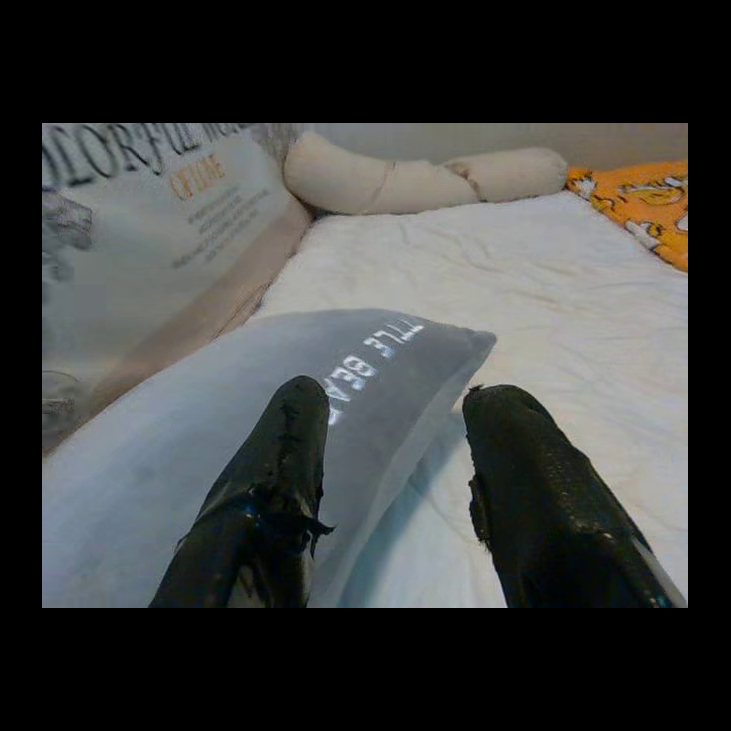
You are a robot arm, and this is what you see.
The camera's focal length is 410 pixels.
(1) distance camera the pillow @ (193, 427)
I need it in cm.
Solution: 24.6cm
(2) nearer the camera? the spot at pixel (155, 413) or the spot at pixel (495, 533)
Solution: the spot at pixel (495, 533)
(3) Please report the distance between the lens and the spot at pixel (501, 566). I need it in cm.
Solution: 7.4cm
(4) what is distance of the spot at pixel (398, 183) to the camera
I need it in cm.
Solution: 104.9cm
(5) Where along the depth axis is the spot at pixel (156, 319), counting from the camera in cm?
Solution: 54.2cm
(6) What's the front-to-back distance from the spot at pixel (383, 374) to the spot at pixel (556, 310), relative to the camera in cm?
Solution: 31.7cm
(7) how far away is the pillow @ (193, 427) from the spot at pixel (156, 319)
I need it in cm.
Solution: 35.5cm
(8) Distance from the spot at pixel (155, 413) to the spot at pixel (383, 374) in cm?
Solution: 15.0cm
